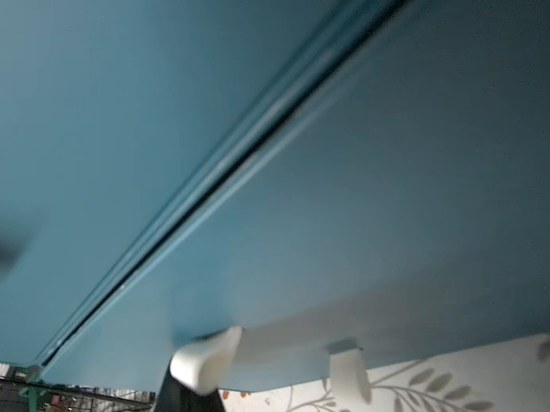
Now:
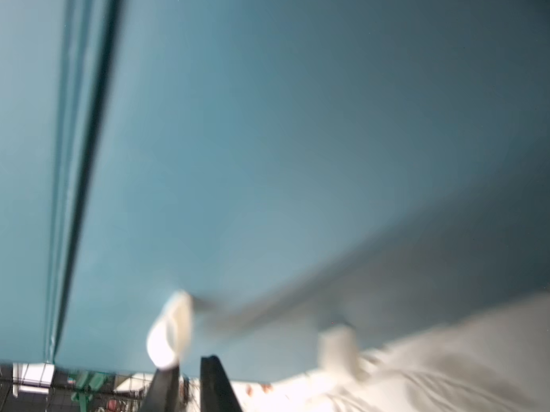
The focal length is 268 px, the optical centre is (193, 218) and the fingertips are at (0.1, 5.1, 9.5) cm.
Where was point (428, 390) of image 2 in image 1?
[412, 404]
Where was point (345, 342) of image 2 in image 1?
[355, 362]
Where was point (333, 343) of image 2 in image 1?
[341, 362]
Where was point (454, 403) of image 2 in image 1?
out of view
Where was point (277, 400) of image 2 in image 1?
[256, 406]
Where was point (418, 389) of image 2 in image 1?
[403, 403]
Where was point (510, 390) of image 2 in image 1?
[488, 407]
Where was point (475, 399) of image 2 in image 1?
out of view
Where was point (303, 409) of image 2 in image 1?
out of view
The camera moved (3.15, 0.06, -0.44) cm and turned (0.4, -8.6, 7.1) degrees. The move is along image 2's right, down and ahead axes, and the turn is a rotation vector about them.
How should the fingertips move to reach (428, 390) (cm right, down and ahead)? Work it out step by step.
In image 1: (412, 404)
Lens distortion: small
Corrected for the turn = (412, 404) rotated by (-0.4, 8.6, -7.1) degrees = (517, 401)
Disparity in x = 517 - 428 = 89 px
Pixels from centre = 517 - 193 = 324 px
Depth = (focal length * move right - pixels from centre * move ahead) / disparity = (268 * 3.15 - 324 * (-0.44)) / 89 = (844.2 - (-142.56)) / 89 = 986.76 / 89 = 11.1 cm
Right of the camera ~ 9.8 cm
Down from the camera ~ 6.7 cm
Offset = (right, down, depth) - fingertips = (9.8, 6.7, 11.1) - (0.1, 5.1, 9.5) = (9.7, 1.6, 1.6) cm
If I closed now, would that point be between the fingertips? no
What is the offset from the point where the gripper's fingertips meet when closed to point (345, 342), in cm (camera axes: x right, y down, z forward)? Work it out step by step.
In image 1: (355, 362)
Lens distortion: small
Corrected for the turn = (355, 362) rotated by (-0.4, 8.6, -7.1) degrees = (436, 355)
Disparity in x = 436 - 345 = 91 px
Pixels from centre = 436 - 193 = 243 px
Depth = (focal length * move right - pixels from centre * move ahead) / disparity = (268 * 3.15 - 243 * (-0.44)) / 91 = (844.2 - (-106.92)) / 91 = 951.12 / 91 = 10.5 cm
Right of the camera ~ 6.0 cm
Down from the camera ~ 4.6 cm
Offset = (right, down, depth) - fingertips = (6.0, 4.6, 10.5) - (0.1, 5.1, 9.5) = (5.9, -0.5, 1.0) cm
If I closed now, would that point be between the fingertips? no
